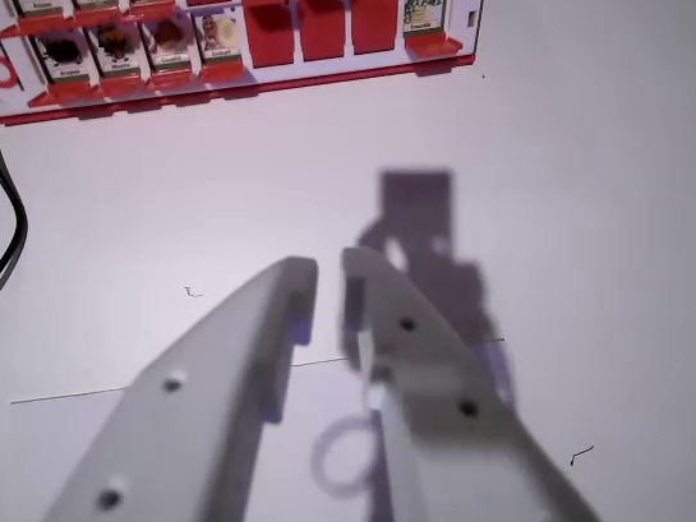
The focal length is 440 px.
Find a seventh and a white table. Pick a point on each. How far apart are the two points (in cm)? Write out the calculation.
Seventh: at (373, 19), depth ≈ 26.4 cm
White table: at (594, 178), depth ≈ 28.1 cm
Offset in the image plane ≈ 17.0 cm
Depth offset = 28.1 − 26.4 = 1.7 cm
Distance = √(offset in the image plane² + depth offset²) = √(17.0² + 1.7²) = 17.1 cm
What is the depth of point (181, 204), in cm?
28.0
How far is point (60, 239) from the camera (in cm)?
27.8
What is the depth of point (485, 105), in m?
0.29
